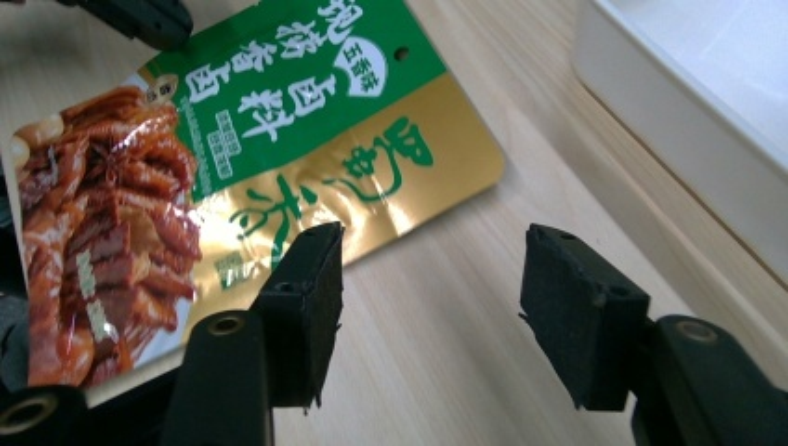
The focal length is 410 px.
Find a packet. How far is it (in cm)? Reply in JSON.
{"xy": [288, 127], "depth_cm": 19.7}
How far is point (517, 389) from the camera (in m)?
0.148
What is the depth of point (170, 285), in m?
0.181
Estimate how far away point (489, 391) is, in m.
0.150
